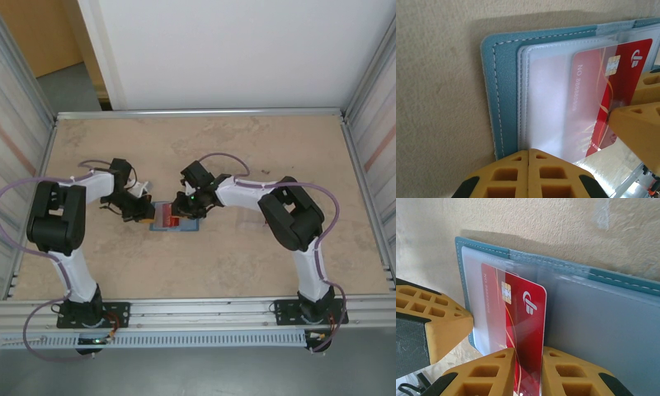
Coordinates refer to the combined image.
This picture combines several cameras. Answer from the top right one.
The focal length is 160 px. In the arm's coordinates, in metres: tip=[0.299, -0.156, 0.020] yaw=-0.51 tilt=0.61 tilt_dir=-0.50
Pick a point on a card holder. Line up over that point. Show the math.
Card holder: pixel (505, 95)
Going straight down, the gripper lands at: (521, 150)
Error right in the picture: about -0.012 m
Error up in the picture: about 0.042 m
Picture right, in the arm's axes = (cos(yaw), sin(yaw)) = (cos(-0.51), sin(-0.51)) = (0.873, -0.488)
Picture up, in the arm's axes = (-sin(yaw), cos(yaw)) = (0.488, 0.873)
Move = error right * picture right + error up * picture up = -0.012 * (0.873, -0.488) + 0.042 * (0.488, 0.873) = (0.010, 0.043) m
New position = tip + move = (0.299, -0.156) + (0.010, 0.043) = (0.309, -0.113) m
Length of the move = sqrt(0.010^2 + 0.043^2) = 0.044 m
Lined up before the move (within 0.02 m)? 0.044 >= 0.02, so no
